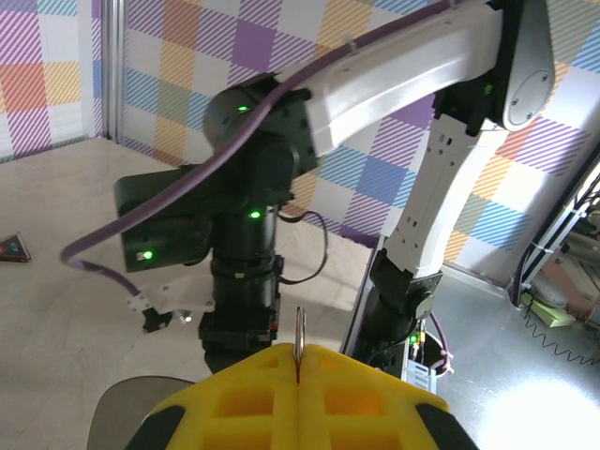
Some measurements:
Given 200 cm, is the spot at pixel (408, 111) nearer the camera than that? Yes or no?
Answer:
yes
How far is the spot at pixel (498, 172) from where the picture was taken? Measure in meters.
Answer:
Maybe 0.713 m.
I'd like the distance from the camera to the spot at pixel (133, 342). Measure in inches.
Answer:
Approximately 17.6 in.
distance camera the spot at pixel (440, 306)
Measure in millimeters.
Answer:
It's 675 mm away.
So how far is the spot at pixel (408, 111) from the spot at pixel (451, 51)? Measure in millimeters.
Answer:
It's about 458 mm.
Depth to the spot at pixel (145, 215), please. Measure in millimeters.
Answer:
It's 229 mm away.
